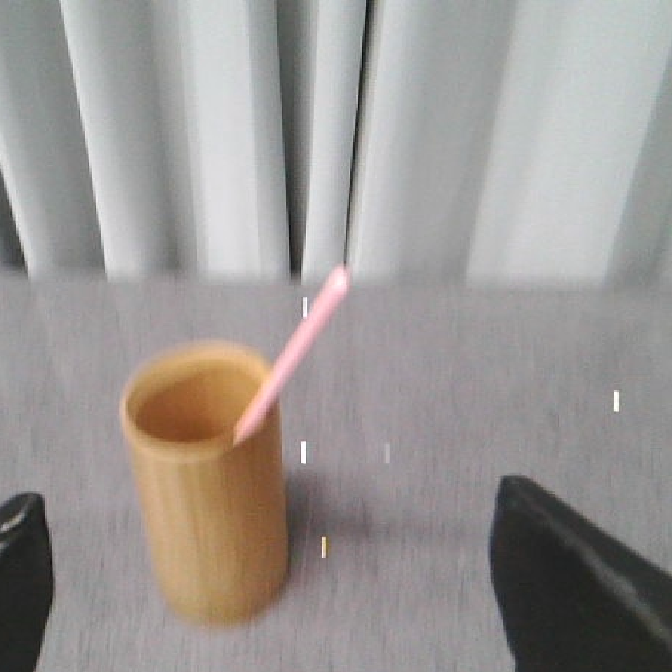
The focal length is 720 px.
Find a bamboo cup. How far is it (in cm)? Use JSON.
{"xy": [212, 496], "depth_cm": 34.0}
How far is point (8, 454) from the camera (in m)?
0.53
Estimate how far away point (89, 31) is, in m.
0.59
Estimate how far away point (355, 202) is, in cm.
66.0
